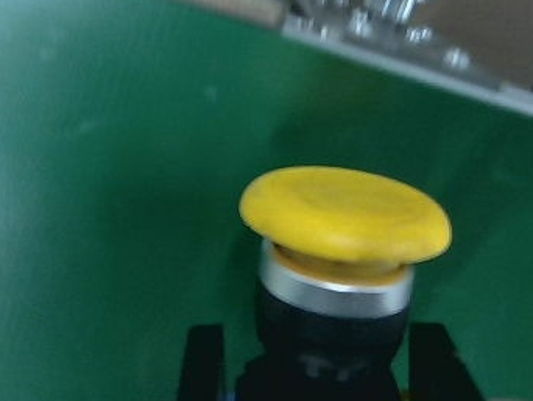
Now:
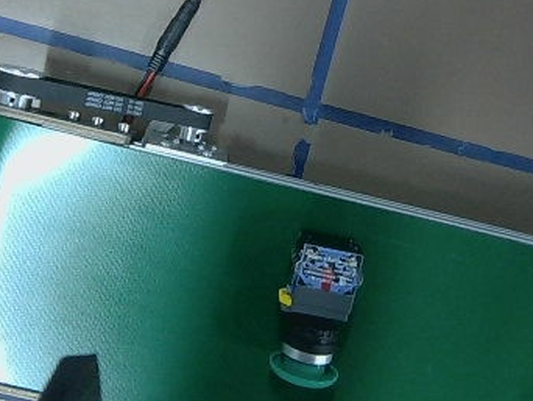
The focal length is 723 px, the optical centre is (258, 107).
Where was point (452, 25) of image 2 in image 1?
out of view
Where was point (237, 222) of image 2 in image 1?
[522, 218]
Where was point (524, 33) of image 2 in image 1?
out of view
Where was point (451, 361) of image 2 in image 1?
out of view
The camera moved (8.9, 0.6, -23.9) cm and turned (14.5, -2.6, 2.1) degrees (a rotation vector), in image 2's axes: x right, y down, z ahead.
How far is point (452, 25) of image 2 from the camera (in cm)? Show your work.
Same point in image 1: out of view, so can't triangulate
Estimated depth ≈ 47.6 cm
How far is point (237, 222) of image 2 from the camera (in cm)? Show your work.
Same point in image 1: (522, 218)
Lens distortion: small
Without the rotation = (522, 218) rotated by (-14.5, 2.6, -2.1) degrees = (589, 410)
Parallax in x = 589 − 237 = 352 px
Pixels from centre = 589 − 258 = 331 px
Depth = (focal length × move right − pixels from centre × move ahead) / parallax = (723 × 8.9 − 331 × (-23.9)) / 352 = (6434.7 − (-7910.9)) / 352 = 14345.6 / 352 = 40.8 cm
